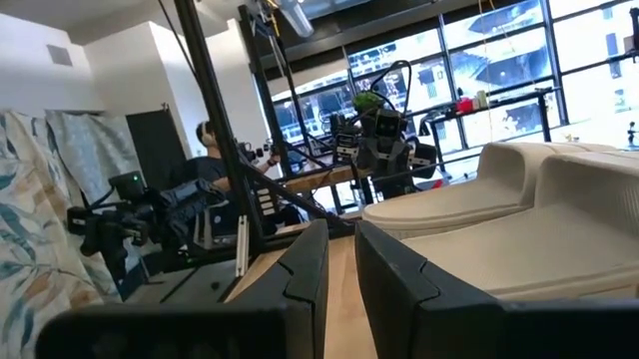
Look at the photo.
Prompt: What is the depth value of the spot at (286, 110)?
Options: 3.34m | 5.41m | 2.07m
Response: 3.34m

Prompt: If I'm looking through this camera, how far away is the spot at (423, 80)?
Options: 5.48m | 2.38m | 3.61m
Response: 3.61m

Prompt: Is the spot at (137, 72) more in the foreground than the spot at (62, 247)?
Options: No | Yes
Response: No

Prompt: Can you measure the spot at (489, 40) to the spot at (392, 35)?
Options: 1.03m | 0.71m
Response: 1.03m

